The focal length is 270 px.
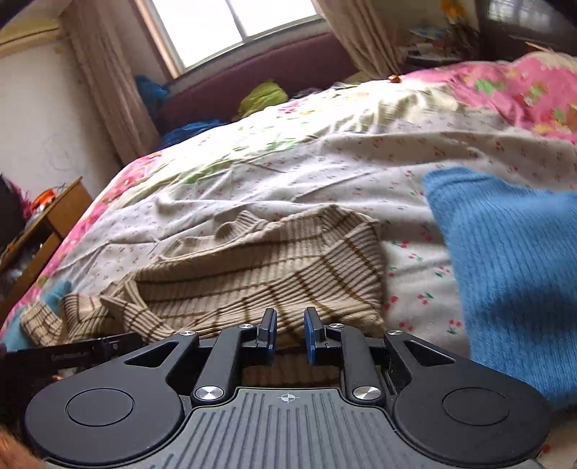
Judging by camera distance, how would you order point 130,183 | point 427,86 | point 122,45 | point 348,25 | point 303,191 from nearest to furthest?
point 303,191 → point 427,86 → point 130,183 → point 348,25 → point 122,45

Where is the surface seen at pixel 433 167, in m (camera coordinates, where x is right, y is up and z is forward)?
(0.194, 0.109, 0.313)

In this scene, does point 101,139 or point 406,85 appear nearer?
point 406,85

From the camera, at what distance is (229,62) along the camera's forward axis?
1781 millimetres

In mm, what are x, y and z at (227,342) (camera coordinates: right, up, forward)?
(-20, -31, 83)

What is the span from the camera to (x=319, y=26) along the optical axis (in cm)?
153.0

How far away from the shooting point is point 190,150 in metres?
0.951

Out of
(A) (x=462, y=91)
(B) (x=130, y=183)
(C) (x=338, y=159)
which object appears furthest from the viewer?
(B) (x=130, y=183)

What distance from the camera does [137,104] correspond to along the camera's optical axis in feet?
5.907

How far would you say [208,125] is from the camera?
1.805 metres

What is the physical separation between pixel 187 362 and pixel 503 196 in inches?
10.78

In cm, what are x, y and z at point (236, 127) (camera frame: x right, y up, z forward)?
(-20.7, 47.8, 96.8)

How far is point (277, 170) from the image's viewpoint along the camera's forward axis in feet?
1.609

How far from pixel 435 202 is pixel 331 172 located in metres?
0.207

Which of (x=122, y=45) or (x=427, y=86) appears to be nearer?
(x=427, y=86)

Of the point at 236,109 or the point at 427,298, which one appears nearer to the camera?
the point at 427,298

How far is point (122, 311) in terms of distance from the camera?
263mm

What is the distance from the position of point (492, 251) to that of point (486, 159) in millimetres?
226

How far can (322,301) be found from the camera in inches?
8.37

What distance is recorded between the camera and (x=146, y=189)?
2.194 ft

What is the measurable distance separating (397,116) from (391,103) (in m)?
0.076

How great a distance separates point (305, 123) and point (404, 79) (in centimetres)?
50.7

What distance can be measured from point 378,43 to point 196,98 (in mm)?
1456
